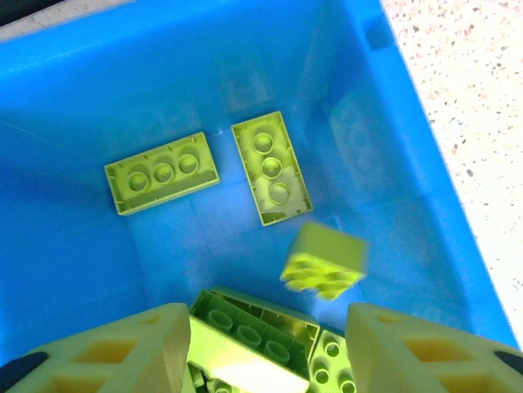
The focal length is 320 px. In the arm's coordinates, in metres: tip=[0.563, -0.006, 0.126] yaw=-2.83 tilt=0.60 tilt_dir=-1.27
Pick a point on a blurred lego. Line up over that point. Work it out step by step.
Blurred lego: at (324, 260)
Going straight down, the gripper lands at: (265, 280)
Gap right in the picture ≈ 0.025 m
Gap up in the picture ≈ 0.014 m
Picture right, in the arm's axes = (cos(yaw), sin(yaw)) = (cos(-2.83), sin(-2.83)) = (-0.952, -0.307)
Picture up, in the arm's axes = (-sin(yaw), cos(yaw)) = (0.307, -0.952)
Move = gap right × picture right + gap up × picture up = 0.025 × (-0.952, -0.307) + 0.014 × (0.307, -0.952) = (-0.020, -0.021) m
Goal = tip + move = (0.563, -0.006) + (-0.020, -0.021) = (0.543, -0.027) m
Distance to move = √((-0.020)² + (-0.021)²) = 0.029 m
Already lined up (within 0.02 m)? 0.029 ≥ 0.02, so no
